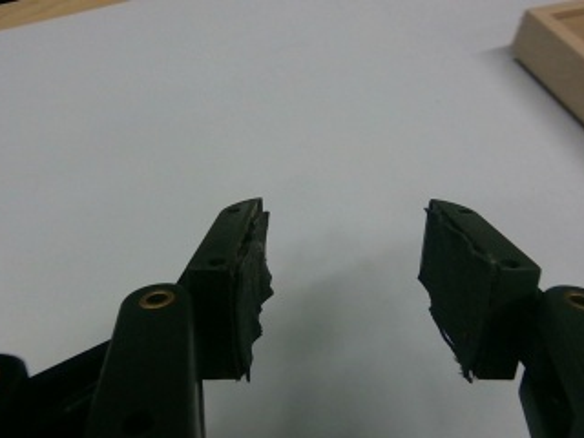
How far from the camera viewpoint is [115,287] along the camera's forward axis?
0.547ft

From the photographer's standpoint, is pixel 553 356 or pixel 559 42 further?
pixel 559 42

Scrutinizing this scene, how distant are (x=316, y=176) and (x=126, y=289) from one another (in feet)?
0.324

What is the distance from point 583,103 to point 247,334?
0.693 ft

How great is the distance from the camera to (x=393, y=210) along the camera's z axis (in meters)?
0.179

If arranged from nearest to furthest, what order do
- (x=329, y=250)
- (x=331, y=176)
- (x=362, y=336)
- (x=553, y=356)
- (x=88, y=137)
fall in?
(x=553, y=356), (x=362, y=336), (x=329, y=250), (x=331, y=176), (x=88, y=137)

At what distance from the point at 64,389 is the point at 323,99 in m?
0.197

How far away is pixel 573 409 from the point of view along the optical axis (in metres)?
0.053

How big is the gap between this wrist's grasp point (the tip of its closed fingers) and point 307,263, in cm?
5.5

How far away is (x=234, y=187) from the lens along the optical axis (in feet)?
0.638

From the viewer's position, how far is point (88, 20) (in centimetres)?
29.6

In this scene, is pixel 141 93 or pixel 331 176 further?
pixel 141 93

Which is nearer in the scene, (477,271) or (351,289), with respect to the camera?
(477,271)

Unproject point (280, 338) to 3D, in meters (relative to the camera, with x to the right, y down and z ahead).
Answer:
(-0.004, 0.045, 0.149)

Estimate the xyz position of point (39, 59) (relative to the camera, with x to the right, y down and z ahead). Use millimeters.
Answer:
(-169, -107, 270)

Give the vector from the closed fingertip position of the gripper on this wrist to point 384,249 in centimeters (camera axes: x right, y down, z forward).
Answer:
(2.5, 0.5, 5.5)

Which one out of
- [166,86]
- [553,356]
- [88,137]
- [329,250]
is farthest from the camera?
[166,86]

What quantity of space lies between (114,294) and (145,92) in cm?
13.4

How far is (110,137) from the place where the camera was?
0.726ft

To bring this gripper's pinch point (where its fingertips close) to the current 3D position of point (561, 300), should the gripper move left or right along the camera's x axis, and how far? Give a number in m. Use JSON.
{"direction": "right", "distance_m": 0.033}

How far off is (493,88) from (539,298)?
0.191 meters

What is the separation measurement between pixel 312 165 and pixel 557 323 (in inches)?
5.80

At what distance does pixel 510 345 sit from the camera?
75mm

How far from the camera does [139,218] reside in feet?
0.613

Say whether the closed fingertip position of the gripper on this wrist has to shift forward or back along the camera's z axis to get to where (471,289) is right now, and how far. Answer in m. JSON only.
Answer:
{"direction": "back", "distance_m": 0.034}

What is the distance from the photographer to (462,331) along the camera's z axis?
0.270 feet

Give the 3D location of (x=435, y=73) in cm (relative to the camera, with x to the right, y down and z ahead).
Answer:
(8.7, -8.8, 23.5)
